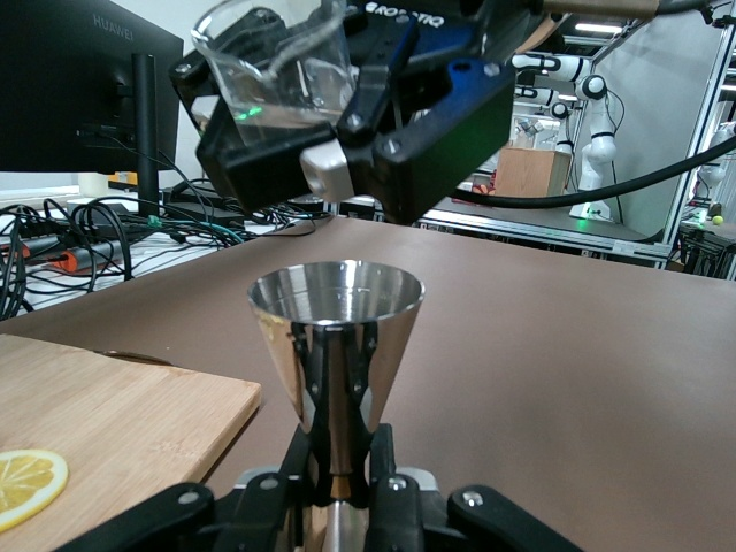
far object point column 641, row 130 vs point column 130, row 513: point column 641, row 130
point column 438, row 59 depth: 0.183 m
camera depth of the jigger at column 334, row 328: 0.098 m
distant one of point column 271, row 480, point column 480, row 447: point column 480, row 447
